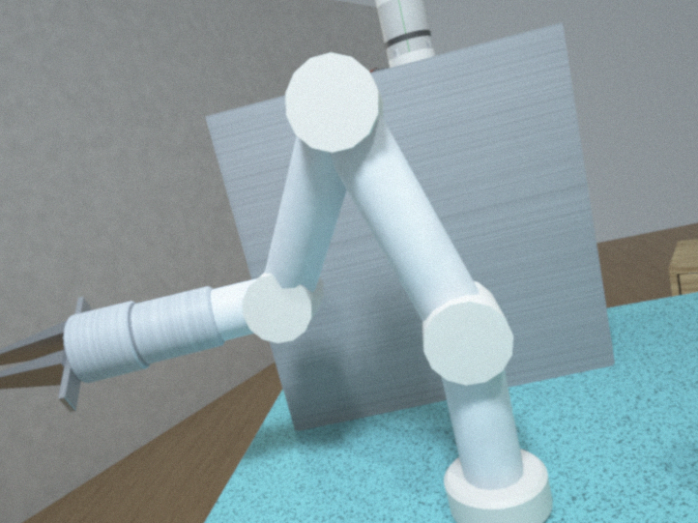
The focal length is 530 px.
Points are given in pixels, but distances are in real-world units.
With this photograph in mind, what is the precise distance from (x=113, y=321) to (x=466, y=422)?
33.7cm

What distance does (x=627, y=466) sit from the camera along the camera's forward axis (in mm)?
491

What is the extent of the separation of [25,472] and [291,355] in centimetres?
226.2

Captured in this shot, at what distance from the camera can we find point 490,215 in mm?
653

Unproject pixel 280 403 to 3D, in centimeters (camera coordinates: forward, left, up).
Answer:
(81.8, 10.6, -22.1)

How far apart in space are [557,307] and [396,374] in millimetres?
221

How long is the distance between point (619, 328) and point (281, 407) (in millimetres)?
520

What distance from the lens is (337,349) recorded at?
2.269 feet

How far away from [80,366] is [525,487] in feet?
1.358

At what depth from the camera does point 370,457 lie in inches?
23.93

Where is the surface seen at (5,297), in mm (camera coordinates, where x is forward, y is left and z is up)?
(2318, 1513, -158)

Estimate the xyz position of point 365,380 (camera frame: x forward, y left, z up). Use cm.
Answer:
(69.8, -2.2, -15.7)

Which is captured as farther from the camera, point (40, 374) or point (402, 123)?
point (402, 123)

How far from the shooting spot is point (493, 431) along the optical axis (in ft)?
1.437

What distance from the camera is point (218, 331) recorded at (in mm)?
517

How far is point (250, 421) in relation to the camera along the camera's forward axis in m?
2.734

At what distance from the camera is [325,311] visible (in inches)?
26.87

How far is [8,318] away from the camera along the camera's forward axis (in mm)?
2319

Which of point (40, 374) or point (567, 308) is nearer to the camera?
point (40, 374)
